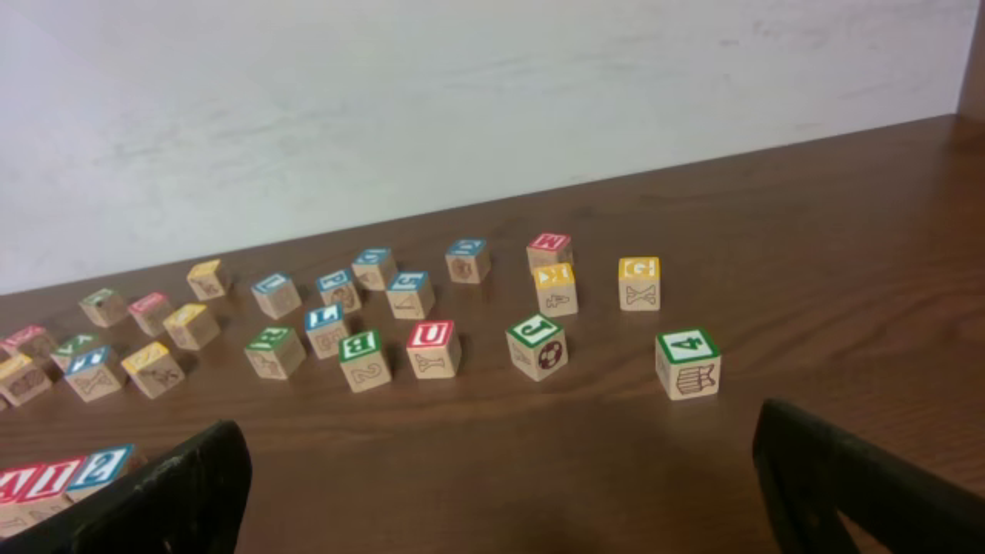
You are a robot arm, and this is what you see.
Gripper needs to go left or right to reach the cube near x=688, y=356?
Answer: Looks like right.
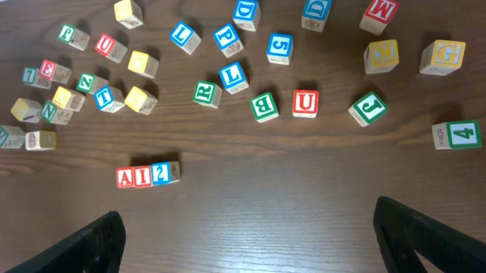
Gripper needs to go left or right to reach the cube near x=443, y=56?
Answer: Looks like right.
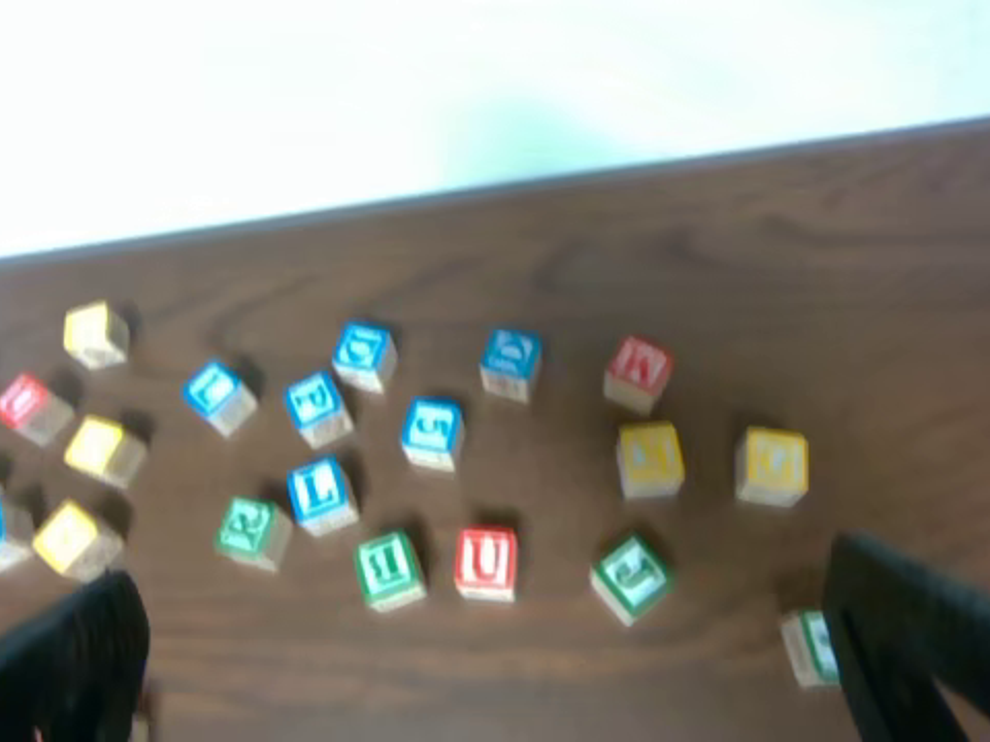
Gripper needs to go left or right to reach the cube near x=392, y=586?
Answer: Looks like left.
